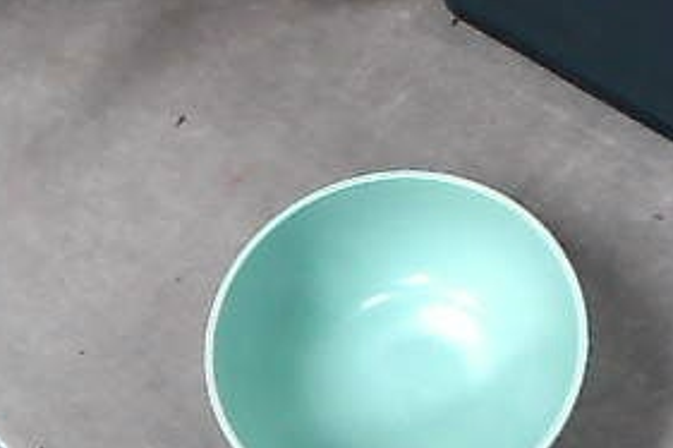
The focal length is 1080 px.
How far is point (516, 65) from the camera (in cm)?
42.7
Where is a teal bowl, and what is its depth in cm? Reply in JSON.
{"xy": [396, 350], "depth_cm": 39.1}
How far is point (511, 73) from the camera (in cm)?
42.6
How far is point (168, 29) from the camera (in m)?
0.50
